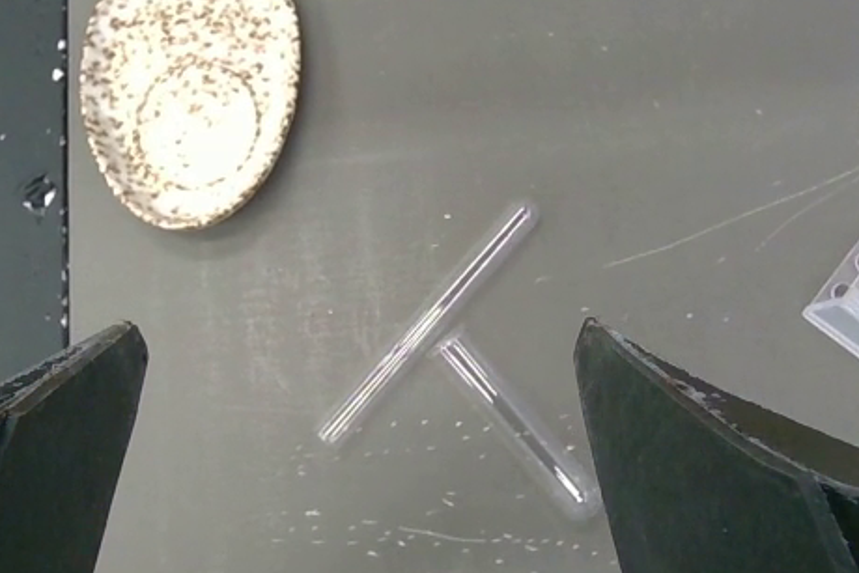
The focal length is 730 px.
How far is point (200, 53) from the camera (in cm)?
37.9
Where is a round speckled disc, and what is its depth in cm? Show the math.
Pixel: (187, 90)
Endpoints: (81, 73), (297, 73)
Size in the image = 297 − 81 = 216 px
Real size ≈ 11.3 cm
Distance = focal length × real size / size in the image = 730 × 11.3 / 216 = 38.2 cm
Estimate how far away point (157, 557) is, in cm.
33.6
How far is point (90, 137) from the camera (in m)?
0.36
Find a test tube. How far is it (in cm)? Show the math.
Pixel: (428, 325)
Endpoints: (325, 443), (533, 205)
Size in the image = √((533 − 325)² + (443 − 205)²) = 316 px
Real size ≈ 15.1 cm
Distance = focal length × real size / size in the image = 730 × 15.1 / 316 = 34.9 cm
